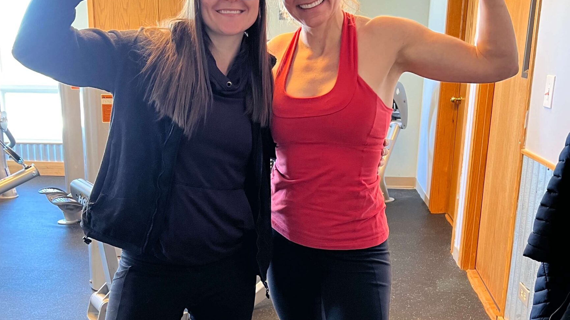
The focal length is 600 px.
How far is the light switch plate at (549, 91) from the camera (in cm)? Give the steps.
Endpoints: (551, 74), (547, 108)
True size ~ 12.4 cm
Size in pixels = sqrt((551 - 547)**2 + (108 - 74)**2) = 34 px
Depth = focal length * true size / size in pixels = 600 * 12.4 / 34 = 218.8 cm
